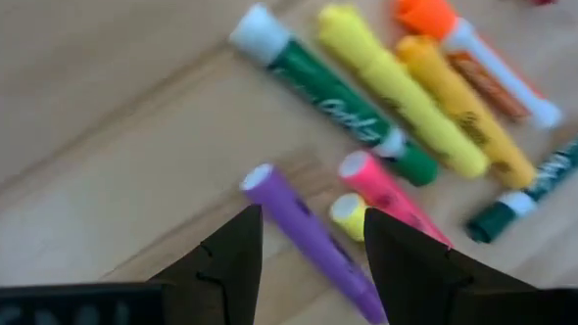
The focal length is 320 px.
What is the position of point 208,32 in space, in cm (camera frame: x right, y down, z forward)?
(-3.3, -5.4, 13.1)

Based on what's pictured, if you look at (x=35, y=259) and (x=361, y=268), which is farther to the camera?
(x=361, y=268)

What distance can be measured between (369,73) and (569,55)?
0.145 meters

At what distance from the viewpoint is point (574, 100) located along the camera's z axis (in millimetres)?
204

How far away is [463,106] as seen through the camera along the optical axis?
6.42 inches

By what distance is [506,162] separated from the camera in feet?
0.601

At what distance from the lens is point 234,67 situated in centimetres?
13.8

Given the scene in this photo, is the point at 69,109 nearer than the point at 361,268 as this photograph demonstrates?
Yes

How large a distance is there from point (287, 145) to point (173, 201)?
0.194 feet

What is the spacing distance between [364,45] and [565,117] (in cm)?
16.5

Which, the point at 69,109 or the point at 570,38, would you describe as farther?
the point at 570,38

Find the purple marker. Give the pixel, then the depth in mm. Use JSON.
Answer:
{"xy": [311, 243], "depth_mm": 155}

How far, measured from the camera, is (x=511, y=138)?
19.7cm

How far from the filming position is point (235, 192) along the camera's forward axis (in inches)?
6.03

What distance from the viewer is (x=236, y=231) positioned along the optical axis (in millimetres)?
82

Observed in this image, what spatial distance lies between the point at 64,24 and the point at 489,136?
20.5 cm

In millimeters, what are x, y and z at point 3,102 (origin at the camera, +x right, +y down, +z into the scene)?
(-106, -22, 117)

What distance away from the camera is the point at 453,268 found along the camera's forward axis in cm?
6.5
